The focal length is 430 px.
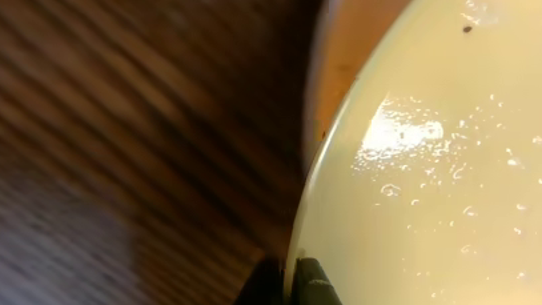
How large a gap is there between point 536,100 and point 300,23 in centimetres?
6.4

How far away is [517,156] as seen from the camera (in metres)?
0.109

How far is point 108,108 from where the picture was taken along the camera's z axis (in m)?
0.112

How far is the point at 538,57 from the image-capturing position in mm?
101

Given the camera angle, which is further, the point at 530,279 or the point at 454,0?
the point at 530,279

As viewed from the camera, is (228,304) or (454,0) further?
(228,304)

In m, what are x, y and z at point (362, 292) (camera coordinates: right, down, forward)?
(0.022, 0.034, 0.107)

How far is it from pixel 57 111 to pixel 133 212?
0.033 meters

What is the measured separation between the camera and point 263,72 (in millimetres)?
118

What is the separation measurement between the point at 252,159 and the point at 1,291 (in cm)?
7.4

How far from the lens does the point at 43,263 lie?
118 mm

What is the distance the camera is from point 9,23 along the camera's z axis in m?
0.104

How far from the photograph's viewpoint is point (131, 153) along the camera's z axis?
116 mm

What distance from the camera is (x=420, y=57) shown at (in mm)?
96

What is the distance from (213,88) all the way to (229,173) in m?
0.024

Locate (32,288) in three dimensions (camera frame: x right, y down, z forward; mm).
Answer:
(-63, 36, 118)

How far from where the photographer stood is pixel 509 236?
0.376 feet

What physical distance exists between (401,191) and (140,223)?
0.070m

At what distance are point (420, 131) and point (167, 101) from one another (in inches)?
2.55

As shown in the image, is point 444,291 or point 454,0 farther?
point 444,291

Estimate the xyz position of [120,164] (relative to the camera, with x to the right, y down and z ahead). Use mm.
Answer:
(-40, 3, 116)
